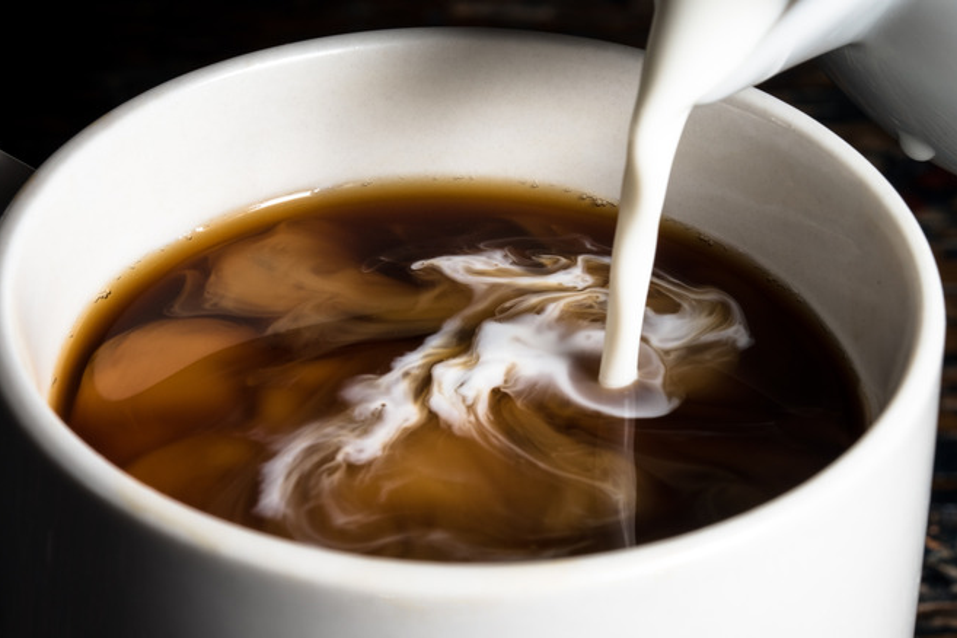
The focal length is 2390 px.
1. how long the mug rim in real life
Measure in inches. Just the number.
3.3
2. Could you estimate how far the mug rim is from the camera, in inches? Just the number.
8.0
